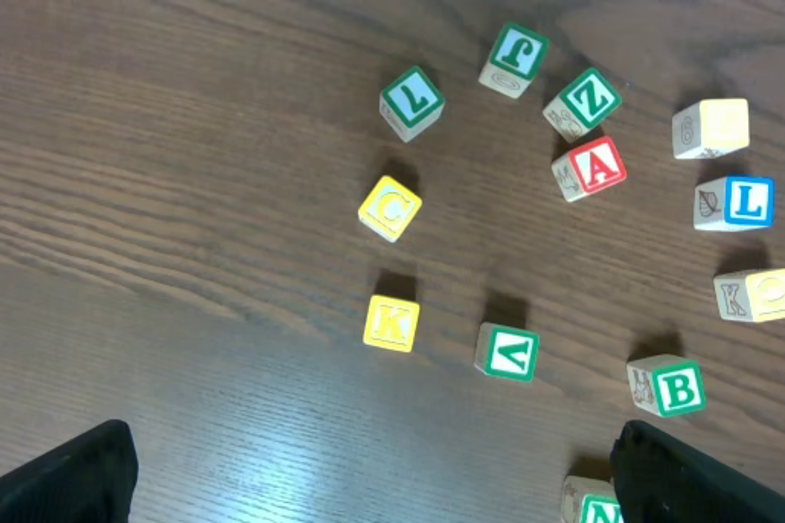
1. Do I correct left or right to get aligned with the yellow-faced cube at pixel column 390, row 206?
Right
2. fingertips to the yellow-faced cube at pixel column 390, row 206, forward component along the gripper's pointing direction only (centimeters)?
Around 22.1 centimeters
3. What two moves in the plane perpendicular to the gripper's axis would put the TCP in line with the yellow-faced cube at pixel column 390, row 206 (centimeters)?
Right 1.3 centimeters; down 2.4 centimeters
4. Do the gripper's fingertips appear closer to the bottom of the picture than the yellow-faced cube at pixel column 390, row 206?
Yes
